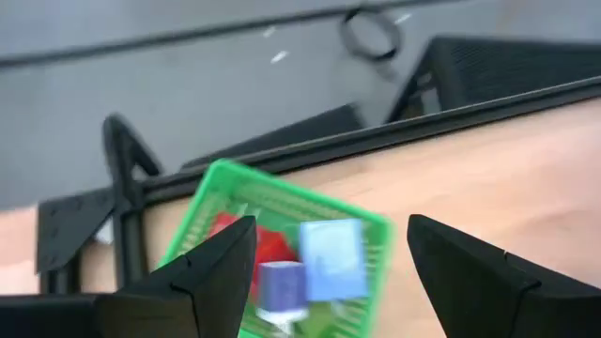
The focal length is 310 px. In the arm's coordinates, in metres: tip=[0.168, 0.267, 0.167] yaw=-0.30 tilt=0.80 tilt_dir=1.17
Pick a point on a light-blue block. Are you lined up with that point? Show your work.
Light-blue block: pixel (331, 258)
Going straight down, the gripper lands at: (303, 268)
Gap right in the picture ≈ 0.020 m
Gap up in the picture ≈ 0.008 m
Picture right, in the arm's axes = (cos(yaw), sin(yaw)) = (cos(-0.30), sin(-0.30)) = (0.955, -0.296)
Picture up, in the arm's axes = (-sin(yaw), cos(yaw)) = (0.296, 0.955)
Move = gap right * picture right + gap up * picture up = 0.020 * (0.955, -0.296) + 0.008 * (0.296, 0.955) = (0.021, 0.002) m
New position = tip + move = (0.168, 0.267) + (0.021, 0.002) = (0.189, 0.269) m
Length of the move = sqrt(0.021^2 + 0.002^2) = 0.021 m
Lined up (within 0.02 m)? 0.021 >= 0.02, so no
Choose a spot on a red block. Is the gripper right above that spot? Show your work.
Red block: pixel (268, 249)
Going straight down, the gripper lands at: (303, 268)
Gap right in the picture ≈ -0.025 m
Gap up in the picture ≈ 0.016 m
Picture right, in the arm's axes = (cos(yaw), sin(yaw)) = (cos(-0.30), sin(-0.30)) = (0.955, -0.296)
Picture up, in the arm's axes = (-sin(yaw), cos(yaw)) = (0.296, 0.955)
Move = gap right * picture right + gap up * picture up = -0.025 * (0.955, -0.296) + 0.016 * (0.296, 0.955) = (-0.019, 0.023) m
New position = tip + move = (0.168, 0.267) + (-0.019, 0.023) = (0.149, 0.290) m
Length of the move = sqrt((-0.019)^2 + 0.023^2) = 0.030 m
Lined up (within 0.02 m)? 0.030 >= 0.02, so no
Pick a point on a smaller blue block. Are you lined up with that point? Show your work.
Smaller blue block: pixel (280, 287)
Going straight down, the gripper lands at: (303, 268)
Gap right in the picture ≈ -0.015 m
Gap up in the picture ≈ -0.012 m
Picture right, in the arm's axes = (cos(yaw), sin(yaw)) = (cos(-0.30), sin(-0.30)) = (0.955, -0.296)
Picture up, in the arm's axes = (-sin(yaw), cos(yaw)) = (0.296, 0.955)
Move = gap right * picture right + gap up * picture up = -0.015 * (0.955, -0.296) + (-0.012) * (0.296, 0.955) = (-0.018, -0.007) m
New position = tip + move = (0.168, 0.267) + (-0.018, -0.007) = (0.150, 0.260) m
Length of the move = sqrt((-0.018)^2 + (-0.007)^2) = 0.019 m
Lined up (within 0.02 m)? 0.019 < 0.02, so yes
